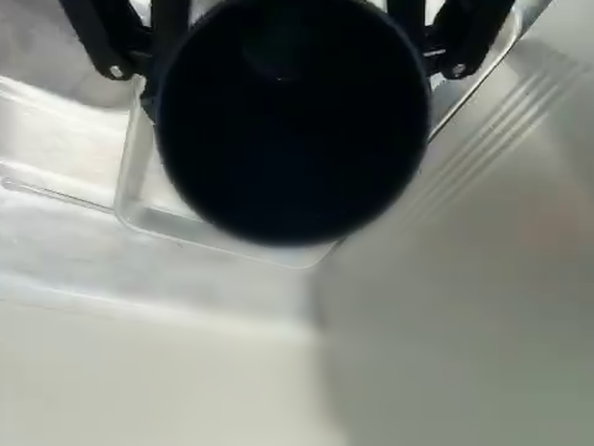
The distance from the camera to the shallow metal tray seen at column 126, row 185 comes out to 27.5 cm.
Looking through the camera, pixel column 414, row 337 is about 22.6 cm away.
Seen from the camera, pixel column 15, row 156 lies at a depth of 26.2 cm.
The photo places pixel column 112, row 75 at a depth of 11.4 cm.
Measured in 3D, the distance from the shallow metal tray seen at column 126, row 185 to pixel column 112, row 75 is 18.5 cm.
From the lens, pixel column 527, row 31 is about 20.6 cm away.
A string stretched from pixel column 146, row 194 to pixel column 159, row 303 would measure 11.1 cm.
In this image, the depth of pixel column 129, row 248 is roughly 31.5 cm.
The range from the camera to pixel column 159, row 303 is 29.8 cm.
